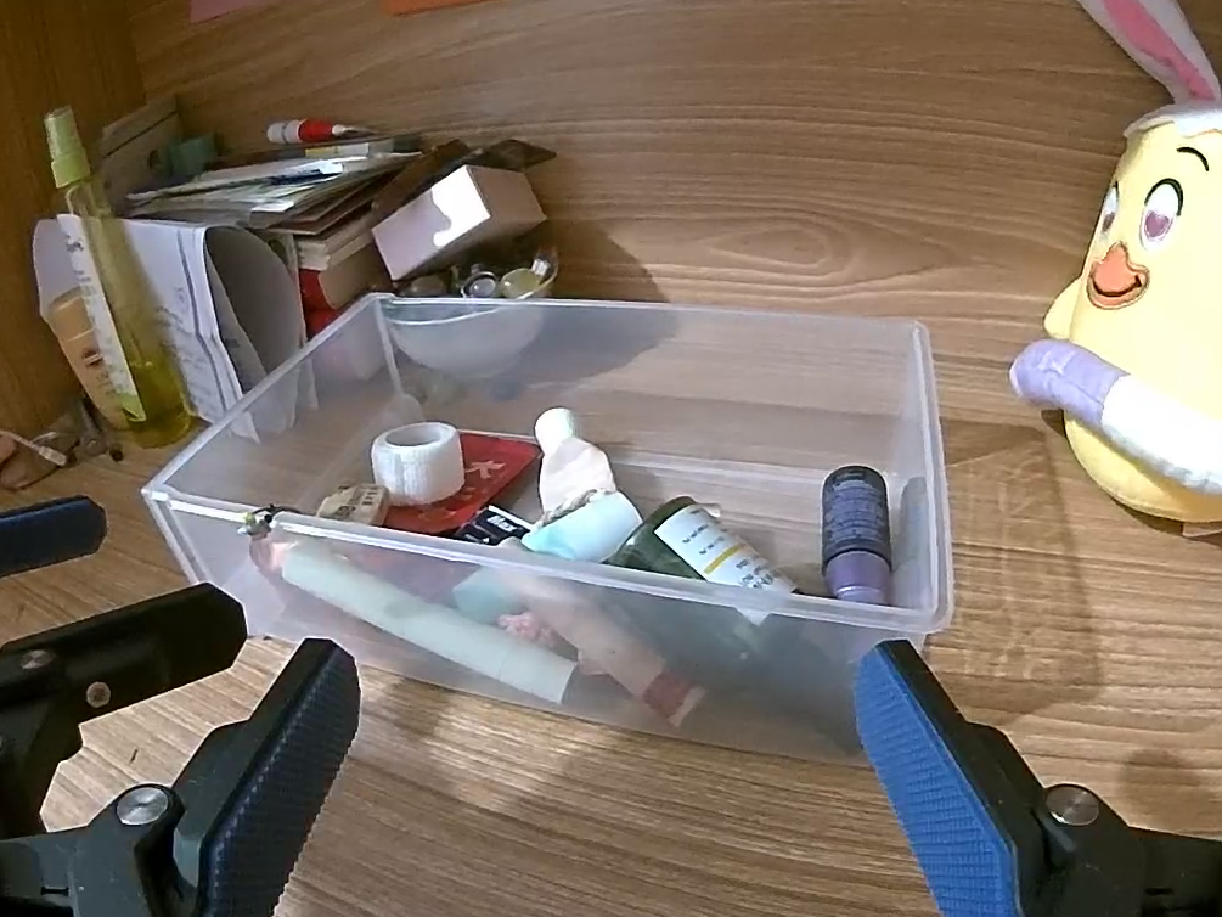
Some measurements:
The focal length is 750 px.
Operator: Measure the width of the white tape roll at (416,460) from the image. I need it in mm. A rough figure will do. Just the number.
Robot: 38
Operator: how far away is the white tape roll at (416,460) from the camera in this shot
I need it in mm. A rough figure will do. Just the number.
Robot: 301
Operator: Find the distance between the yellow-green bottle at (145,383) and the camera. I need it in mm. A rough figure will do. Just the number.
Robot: 399
